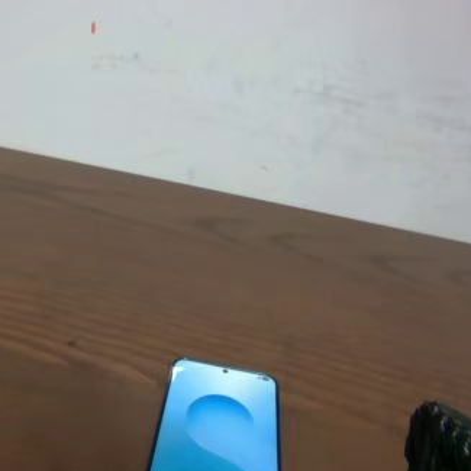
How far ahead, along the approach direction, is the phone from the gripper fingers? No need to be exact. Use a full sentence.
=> Depth-wise, along the approach, the phone lies in front of the fingers by 119 mm.
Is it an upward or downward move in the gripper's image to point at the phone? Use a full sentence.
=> To face the phone head-on, the arm should shift in its camera frame down.
